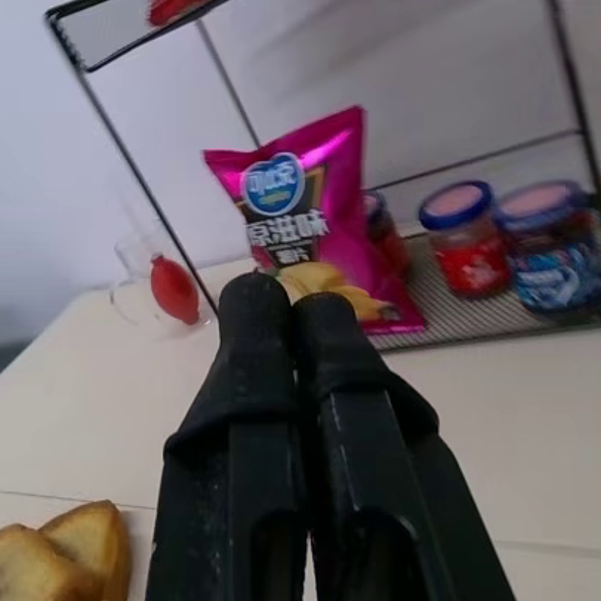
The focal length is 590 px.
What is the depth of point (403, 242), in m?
0.530
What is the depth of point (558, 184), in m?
0.390
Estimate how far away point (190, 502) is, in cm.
6.2
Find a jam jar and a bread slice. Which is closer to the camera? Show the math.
Jam jar: at (545, 219), depth ≈ 36.7 cm
Bread slice: at (91, 533), depth ≈ 41.2 cm
Depths: 36.7 < 41.2
Closer to the camera: jam jar
